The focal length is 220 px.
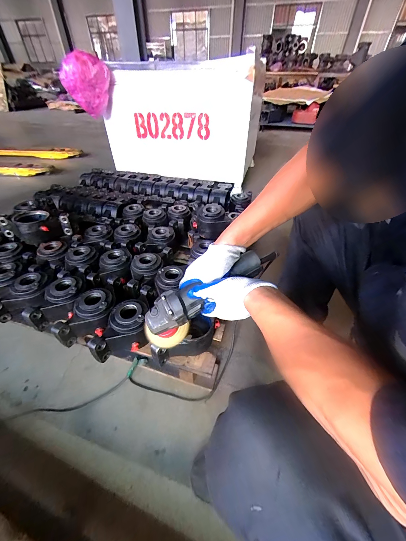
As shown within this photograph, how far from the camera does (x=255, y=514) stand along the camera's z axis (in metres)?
0.158

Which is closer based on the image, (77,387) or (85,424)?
(85,424)

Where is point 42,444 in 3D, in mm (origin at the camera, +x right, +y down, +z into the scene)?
(-395, 428, 547)

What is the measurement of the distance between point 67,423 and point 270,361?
1.934ft

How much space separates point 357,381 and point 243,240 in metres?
0.291

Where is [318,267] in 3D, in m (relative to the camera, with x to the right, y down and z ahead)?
(0.307, -0.009, 0.593)

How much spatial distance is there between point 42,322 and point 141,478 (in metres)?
0.471

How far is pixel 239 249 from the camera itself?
42.7 cm

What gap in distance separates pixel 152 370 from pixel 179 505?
296mm

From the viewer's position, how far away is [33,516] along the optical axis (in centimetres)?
44.8

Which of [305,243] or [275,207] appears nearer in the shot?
[275,207]

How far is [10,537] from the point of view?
16.42 inches

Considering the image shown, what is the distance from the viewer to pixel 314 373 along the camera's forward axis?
19.9 centimetres

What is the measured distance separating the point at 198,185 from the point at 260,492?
4.189ft

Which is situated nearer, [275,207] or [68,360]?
[275,207]

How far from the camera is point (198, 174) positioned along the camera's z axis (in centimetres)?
165.8

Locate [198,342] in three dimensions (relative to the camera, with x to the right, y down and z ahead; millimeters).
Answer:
(-11, 177, 551)

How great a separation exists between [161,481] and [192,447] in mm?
92

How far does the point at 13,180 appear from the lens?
6.187 feet

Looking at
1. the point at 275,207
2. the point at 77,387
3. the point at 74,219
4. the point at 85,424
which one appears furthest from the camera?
the point at 74,219

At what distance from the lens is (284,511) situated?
5.97 inches

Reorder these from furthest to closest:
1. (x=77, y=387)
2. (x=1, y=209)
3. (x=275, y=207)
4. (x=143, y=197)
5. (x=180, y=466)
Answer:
(x=1, y=209), (x=143, y=197), (x=77, y=387), (x=180, y=466), (x=275, y=207)

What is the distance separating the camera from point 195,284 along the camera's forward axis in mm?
449
